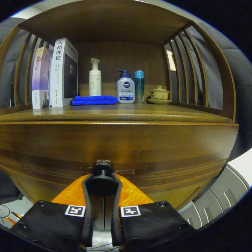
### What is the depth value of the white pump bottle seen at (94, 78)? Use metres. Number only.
0.349

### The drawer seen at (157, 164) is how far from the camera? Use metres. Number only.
0.164

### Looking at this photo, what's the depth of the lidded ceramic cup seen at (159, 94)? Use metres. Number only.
0.399

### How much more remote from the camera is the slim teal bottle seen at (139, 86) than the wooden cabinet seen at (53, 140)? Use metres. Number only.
0.250

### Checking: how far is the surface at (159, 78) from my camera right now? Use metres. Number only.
0.469

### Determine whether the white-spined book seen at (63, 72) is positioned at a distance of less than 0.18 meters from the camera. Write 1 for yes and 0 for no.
0

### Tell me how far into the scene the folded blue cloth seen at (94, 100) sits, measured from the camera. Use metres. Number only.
0.317

